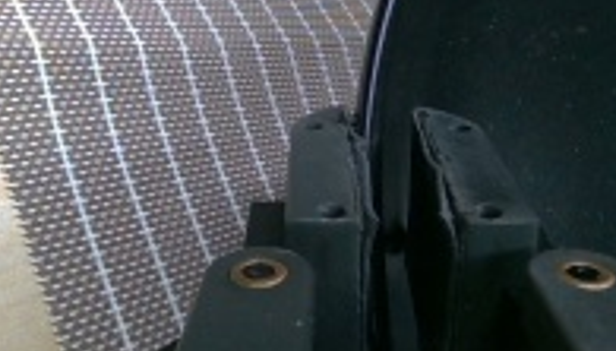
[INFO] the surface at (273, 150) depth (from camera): 18 centimetres
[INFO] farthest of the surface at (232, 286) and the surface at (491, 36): the surface at (491, 36)
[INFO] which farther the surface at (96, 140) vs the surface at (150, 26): the surface at (150, 26)
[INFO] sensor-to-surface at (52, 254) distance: 13 centimetres
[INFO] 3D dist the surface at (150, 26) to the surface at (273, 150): 4 centimetres
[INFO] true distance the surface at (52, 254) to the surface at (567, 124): 13 centimetres
